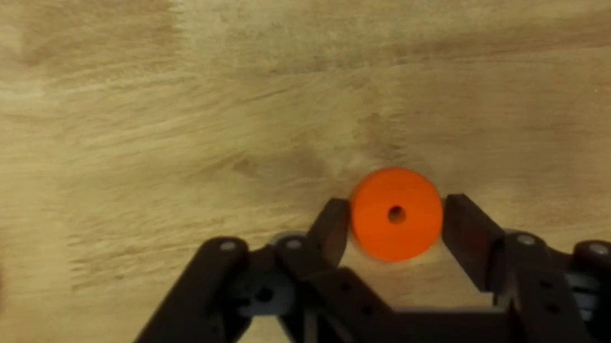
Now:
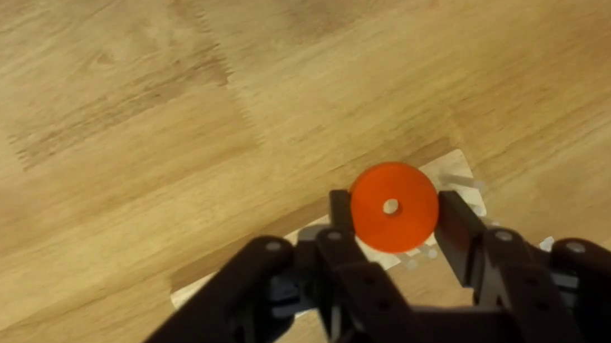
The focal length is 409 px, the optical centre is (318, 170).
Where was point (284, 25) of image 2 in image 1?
[508, 194]
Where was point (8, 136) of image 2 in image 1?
[69, 234]
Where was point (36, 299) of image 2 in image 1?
out of view
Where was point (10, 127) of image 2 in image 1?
[78, 223]
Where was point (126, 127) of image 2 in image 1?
hidden
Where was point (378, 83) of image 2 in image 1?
hidden
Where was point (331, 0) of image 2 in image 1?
[587, 179]
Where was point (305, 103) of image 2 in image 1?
hidden
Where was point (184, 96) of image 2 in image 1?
hidden
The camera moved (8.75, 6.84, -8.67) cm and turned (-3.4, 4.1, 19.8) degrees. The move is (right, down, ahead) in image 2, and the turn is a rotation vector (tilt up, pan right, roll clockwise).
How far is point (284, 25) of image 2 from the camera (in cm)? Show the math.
Match in image 1: (508, 194)
Lens distortion: small
Corrected for the turn = (508, 194) rotated by (3.4, -4.1, -19.8) degrees = (467, 111)
Parallax in x = 467 - 284 = 183 px
Pixels from centre = 467 - 318 = 149 px
Depth = (focal length * move right - pixels from centre * move ahead) / parallax = (409 * 8.75 - 149 * (-8.67)) / 183 = (3578.75 - (-1291.83)) / 183 = 4870.58 / 183 = 26.6 cm
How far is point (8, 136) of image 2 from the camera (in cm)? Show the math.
Match in image 1: (69, 234)
Lens distortion: small
Corrected for the turn = (69, 234) rotated by (3.4, -4.1, -19.8) degrees = (66, 300)
Parallax in y = 300 - 136 = 164 px
Pixels from centre = 300 - 170 = 130 px
Depth = (focal length * move down - pixels from centre * move ahead) / parallax = (409 * 6.84 - 130 * (-8.67)) / 164 = (2797.56 - (-1127.1)) / 164 = 3924.66 / 164 = 23.9 cm
